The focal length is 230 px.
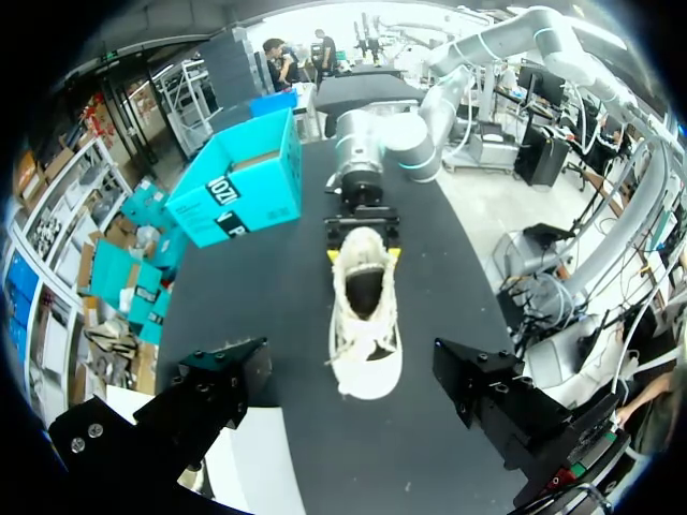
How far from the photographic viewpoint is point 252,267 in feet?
1.406

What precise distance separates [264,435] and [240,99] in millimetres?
1920

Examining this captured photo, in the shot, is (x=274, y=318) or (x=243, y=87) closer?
(x=274, y=318)

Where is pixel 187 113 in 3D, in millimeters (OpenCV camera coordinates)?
(-2806, -2611, 2480)

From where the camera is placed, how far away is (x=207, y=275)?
431mm

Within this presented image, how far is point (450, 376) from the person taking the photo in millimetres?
85

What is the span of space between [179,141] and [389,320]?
446.5 cm

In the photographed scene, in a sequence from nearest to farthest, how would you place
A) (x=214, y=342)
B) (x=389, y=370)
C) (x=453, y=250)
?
(x=389, y=370)
(x=214, y=342)
(x=453, y=250)

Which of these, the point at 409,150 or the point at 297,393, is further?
the point at 409,150

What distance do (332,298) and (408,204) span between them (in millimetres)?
272

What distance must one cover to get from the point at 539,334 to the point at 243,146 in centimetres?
150.3

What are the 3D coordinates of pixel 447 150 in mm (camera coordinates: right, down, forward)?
(915, -1071, 1808)

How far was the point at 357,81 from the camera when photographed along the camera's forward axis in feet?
5.065

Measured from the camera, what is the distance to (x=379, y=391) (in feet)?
0.821

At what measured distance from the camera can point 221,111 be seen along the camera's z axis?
3.974 ft

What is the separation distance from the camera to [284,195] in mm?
434

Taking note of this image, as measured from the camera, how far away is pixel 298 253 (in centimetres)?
43.5

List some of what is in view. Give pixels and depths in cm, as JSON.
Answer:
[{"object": "shoe", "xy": [365, 312], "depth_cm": 28.3}]
